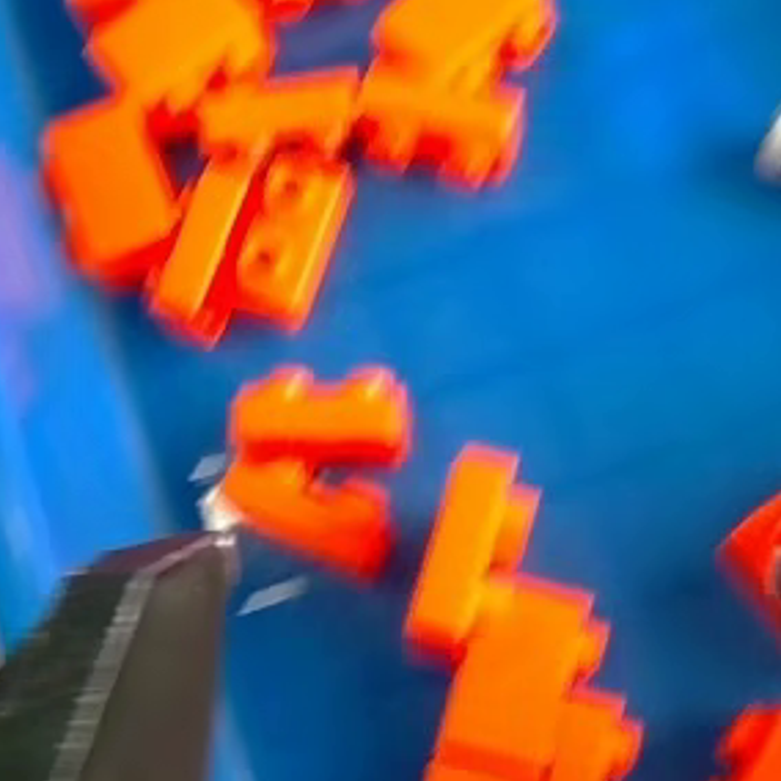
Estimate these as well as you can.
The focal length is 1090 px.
Q: the orange block at <105, 177> how wide
Answer in centimetres.
A: 2.1
Q: Tell me how long the orange block at <105, 177> is, end to end. Answer in centimetres.
A: 3.4
